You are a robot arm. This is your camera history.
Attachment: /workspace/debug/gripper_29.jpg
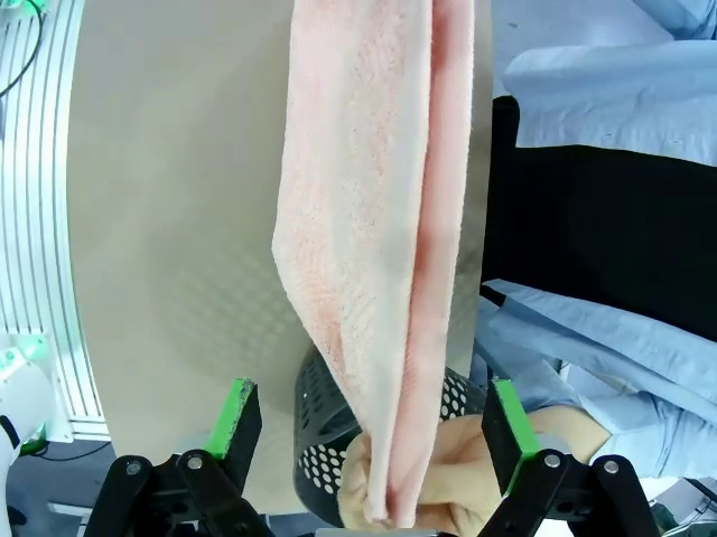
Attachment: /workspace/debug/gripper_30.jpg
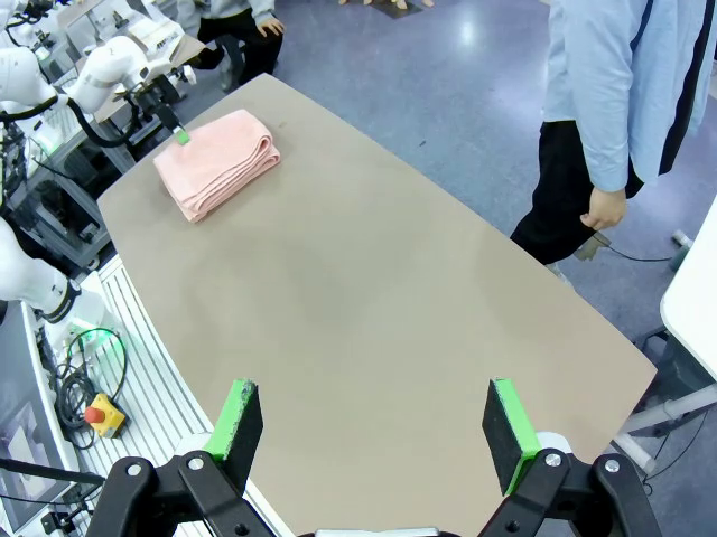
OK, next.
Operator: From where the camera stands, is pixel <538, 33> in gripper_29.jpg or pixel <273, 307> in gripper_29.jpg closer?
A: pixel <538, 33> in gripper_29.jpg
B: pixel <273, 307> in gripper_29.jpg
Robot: B
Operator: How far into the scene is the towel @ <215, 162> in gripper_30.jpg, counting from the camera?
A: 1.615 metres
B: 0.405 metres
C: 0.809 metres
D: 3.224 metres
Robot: C
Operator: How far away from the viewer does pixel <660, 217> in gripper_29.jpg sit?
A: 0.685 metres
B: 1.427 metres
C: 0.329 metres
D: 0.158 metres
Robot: C
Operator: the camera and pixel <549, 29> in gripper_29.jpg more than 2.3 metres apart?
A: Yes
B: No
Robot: B
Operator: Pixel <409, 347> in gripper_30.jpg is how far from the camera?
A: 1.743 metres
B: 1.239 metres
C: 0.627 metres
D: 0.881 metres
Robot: C
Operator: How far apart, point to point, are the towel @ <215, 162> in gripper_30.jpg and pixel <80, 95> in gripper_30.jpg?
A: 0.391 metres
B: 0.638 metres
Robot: A
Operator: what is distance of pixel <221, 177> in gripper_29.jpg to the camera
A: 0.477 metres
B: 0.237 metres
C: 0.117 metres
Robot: A
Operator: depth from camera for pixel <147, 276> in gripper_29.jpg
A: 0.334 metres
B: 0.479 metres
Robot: B
